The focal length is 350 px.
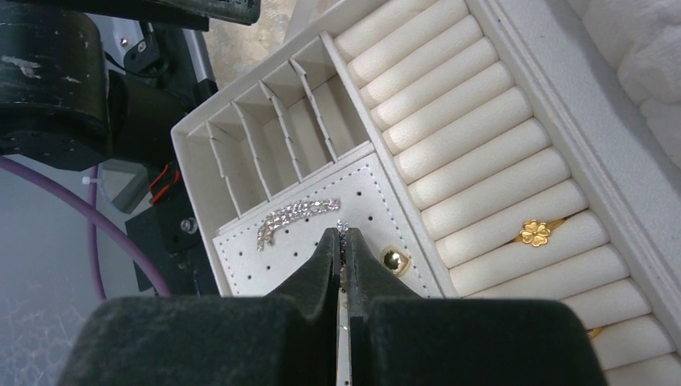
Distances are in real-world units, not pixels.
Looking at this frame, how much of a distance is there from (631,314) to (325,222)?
12.0 cm

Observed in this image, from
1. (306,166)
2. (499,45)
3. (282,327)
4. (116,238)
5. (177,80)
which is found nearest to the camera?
(282,327)

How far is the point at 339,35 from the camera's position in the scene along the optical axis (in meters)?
0.171

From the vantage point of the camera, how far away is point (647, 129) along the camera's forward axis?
113mm

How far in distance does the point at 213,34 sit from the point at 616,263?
0.324 m

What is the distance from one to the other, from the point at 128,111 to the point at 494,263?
0.242m

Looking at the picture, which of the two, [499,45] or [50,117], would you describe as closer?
[499,45]

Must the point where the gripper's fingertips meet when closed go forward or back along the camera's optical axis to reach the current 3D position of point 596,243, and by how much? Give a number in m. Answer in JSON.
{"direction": "back", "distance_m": 0.023}

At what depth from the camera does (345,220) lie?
158 millimetres

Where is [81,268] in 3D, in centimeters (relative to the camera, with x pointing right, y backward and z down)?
(-26.1, -33.9, 6.9)

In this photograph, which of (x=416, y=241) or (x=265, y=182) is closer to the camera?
(x=416, y=241)

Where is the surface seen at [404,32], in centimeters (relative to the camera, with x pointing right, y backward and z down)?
(2.7, -16.1, -7.7)

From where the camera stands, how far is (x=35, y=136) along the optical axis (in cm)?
18.1

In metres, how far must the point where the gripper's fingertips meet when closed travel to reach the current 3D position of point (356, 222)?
0.010

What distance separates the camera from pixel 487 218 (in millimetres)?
143

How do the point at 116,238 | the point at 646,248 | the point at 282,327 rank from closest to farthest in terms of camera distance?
the point at 282,327
the point at 646,248
the point at 116,238

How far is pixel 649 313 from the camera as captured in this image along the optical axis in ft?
0.394

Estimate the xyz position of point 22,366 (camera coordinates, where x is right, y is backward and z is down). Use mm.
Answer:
(-343, -366, 177)

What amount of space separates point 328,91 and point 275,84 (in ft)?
0.107

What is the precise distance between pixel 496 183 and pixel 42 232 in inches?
17.89

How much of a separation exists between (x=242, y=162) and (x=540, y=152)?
0.159m

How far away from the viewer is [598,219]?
4.98 inches

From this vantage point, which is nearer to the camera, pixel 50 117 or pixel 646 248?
pixel 646 248

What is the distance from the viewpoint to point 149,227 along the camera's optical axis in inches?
11.97

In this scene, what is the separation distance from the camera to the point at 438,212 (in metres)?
0.150

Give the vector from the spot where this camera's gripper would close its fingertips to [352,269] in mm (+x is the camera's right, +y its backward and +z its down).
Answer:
(3, 54, 4)

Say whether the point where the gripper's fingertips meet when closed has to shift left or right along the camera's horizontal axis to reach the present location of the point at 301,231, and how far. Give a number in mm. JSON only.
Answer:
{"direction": "left", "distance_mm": 20}
